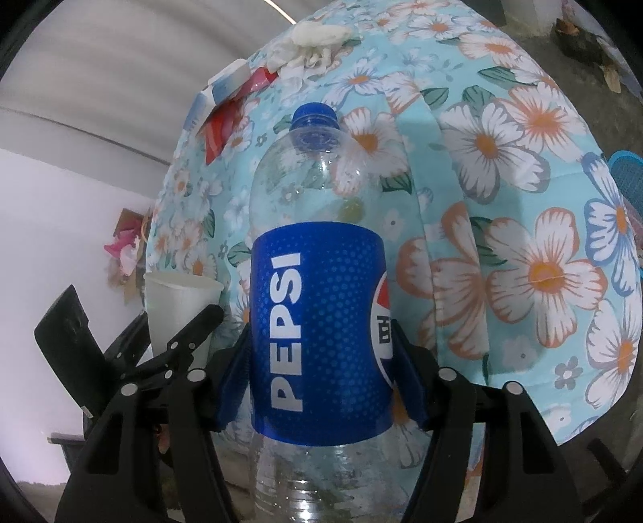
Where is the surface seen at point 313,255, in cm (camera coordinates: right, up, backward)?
(-0.2, 0.4, -9.1)

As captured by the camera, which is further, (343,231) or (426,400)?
(343,231)

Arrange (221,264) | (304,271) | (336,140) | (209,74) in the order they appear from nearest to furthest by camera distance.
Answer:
(304,271), (336,140), (221,264), (209,74)

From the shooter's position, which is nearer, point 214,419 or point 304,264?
point 214,419

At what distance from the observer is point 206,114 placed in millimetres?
252

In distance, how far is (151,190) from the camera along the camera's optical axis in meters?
1.082

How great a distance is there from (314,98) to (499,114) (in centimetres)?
15.0

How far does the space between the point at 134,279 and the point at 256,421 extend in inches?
54.80

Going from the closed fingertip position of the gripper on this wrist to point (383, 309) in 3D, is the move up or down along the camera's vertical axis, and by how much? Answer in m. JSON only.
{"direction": "up", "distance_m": 0.019}

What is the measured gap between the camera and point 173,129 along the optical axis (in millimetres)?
1011

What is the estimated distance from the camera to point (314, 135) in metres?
0.116

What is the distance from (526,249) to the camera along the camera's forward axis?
0.287 feet

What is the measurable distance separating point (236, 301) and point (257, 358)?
10.6 centimetres

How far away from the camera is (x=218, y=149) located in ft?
0.899

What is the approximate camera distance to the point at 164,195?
39.7 cm

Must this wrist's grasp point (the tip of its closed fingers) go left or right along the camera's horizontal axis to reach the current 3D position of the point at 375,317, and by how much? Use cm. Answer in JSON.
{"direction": "right", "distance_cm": 2.0}

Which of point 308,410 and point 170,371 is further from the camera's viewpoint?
point 170,371

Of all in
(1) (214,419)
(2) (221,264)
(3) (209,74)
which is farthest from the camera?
(3) (209,74)

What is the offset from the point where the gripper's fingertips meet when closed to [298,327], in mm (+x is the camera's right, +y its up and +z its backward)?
(-8, 15, 43)

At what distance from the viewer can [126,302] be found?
116.4 cm

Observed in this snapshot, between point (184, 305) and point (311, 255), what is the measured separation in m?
0.130

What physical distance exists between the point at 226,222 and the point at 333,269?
166 mm

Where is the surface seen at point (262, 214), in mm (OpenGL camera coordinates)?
(-26, 24, -113)

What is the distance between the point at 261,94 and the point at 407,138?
0.224 meters

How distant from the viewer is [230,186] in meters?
0.232

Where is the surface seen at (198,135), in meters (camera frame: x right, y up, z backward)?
(-0.212, 0.228, -0.356)

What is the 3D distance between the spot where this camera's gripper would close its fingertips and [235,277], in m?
0.100
